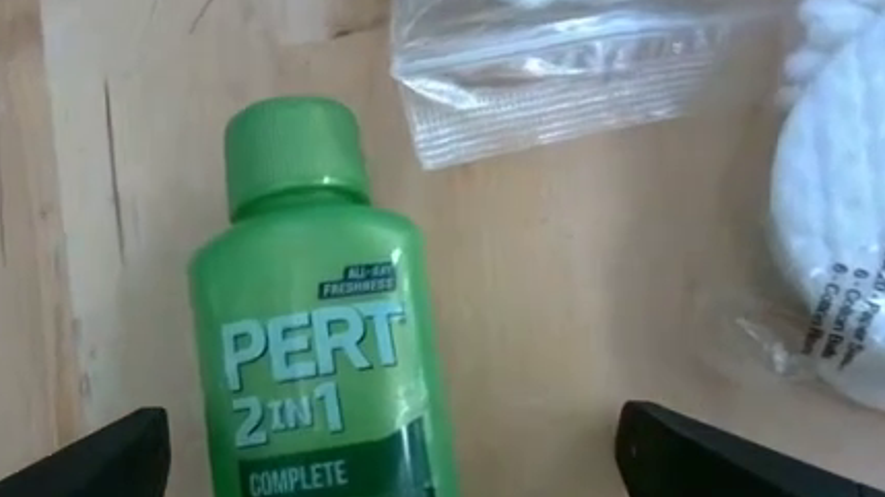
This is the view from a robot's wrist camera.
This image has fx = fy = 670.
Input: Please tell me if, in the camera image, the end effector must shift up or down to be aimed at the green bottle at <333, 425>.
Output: Up.
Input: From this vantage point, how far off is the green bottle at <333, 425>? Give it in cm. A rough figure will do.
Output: About 9 centimetres from the camera.
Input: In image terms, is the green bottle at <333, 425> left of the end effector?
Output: yes
